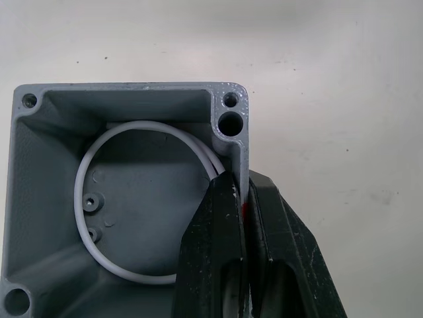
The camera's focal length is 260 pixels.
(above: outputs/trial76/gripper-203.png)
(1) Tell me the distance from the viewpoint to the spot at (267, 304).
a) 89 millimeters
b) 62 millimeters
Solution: b)
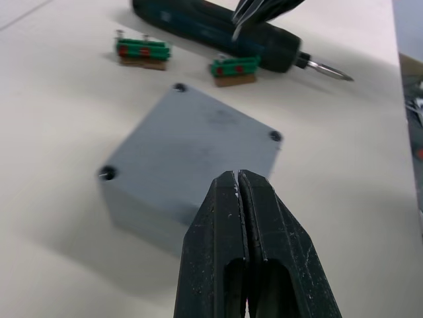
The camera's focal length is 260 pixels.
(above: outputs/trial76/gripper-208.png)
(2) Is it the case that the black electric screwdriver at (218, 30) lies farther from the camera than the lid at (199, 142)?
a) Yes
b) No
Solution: a)
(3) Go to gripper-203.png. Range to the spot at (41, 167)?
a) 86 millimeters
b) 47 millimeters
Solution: a)
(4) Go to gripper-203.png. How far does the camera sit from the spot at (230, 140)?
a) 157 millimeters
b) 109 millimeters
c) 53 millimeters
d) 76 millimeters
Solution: d)
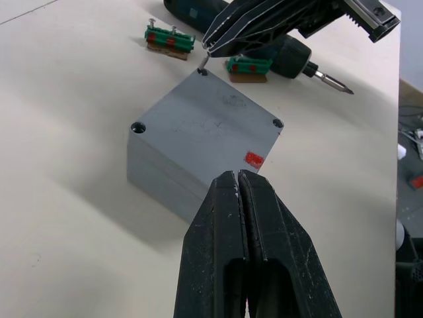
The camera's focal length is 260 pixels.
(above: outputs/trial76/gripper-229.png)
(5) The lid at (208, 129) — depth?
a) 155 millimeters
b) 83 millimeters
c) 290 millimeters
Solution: a)
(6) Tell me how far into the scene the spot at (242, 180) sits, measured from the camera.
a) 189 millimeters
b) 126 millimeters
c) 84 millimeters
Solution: c)
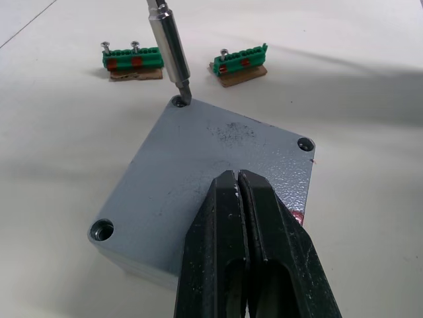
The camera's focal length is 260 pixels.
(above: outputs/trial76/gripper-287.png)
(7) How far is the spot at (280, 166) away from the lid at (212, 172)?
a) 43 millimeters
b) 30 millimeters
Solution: b)
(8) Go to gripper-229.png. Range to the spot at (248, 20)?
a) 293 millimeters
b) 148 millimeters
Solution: b)
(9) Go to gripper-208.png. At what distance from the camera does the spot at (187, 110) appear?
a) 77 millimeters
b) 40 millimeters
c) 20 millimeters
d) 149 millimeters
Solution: d)
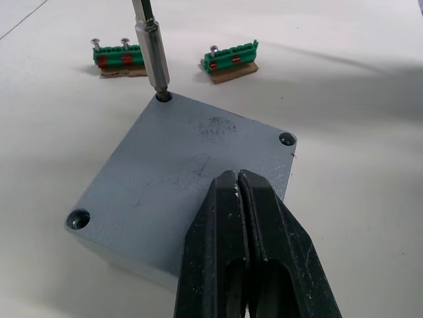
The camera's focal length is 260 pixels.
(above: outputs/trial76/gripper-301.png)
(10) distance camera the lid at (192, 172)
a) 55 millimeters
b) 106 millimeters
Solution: b)
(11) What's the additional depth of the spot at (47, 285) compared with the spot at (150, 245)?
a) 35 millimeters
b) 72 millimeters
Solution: a)
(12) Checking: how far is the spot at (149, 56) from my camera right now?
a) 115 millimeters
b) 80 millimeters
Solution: a)
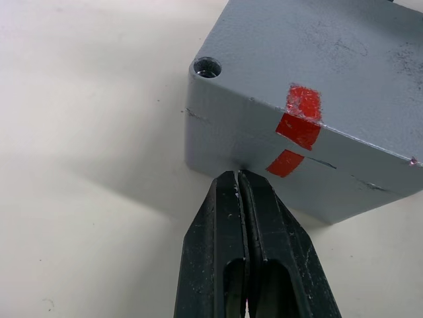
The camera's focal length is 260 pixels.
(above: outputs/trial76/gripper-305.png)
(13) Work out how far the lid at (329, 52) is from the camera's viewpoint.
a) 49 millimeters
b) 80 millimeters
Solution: b)
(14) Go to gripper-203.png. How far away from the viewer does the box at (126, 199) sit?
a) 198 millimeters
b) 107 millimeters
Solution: b)
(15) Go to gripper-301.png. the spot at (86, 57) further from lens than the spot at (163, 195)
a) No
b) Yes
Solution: b)
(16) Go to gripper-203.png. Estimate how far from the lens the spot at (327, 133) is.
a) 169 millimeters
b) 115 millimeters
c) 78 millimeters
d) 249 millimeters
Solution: b)
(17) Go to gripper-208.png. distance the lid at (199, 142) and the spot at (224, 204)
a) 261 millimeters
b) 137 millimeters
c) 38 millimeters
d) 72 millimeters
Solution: d)
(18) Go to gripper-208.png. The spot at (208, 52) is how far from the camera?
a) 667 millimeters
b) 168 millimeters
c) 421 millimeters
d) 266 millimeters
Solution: d)
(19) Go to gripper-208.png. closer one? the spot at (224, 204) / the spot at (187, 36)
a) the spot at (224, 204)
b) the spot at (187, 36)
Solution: a)
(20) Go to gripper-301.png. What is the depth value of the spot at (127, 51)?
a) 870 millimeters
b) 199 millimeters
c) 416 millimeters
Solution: b)
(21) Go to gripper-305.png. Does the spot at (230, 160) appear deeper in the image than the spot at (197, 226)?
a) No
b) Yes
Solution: b)
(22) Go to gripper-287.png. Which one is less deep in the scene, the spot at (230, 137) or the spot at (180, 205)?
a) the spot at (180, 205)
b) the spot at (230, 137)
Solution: a)
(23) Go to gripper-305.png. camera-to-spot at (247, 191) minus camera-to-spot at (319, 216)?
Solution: -28 millimeters
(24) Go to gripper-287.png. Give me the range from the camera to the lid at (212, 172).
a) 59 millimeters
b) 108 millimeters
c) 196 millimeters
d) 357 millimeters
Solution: b)
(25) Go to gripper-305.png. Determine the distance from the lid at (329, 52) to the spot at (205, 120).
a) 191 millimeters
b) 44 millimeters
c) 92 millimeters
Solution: b)
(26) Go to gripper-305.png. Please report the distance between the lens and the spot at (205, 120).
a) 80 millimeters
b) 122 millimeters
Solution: a)
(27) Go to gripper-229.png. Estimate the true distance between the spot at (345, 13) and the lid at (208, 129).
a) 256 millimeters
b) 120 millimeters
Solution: b)
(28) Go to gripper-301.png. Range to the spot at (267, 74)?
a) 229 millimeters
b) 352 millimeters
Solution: a)
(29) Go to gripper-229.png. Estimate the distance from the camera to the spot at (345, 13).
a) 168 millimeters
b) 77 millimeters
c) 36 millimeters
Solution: a)
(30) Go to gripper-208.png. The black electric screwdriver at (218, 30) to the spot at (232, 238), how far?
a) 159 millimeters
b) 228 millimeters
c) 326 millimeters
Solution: b)
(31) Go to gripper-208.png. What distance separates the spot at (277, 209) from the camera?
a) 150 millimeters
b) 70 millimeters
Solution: b)
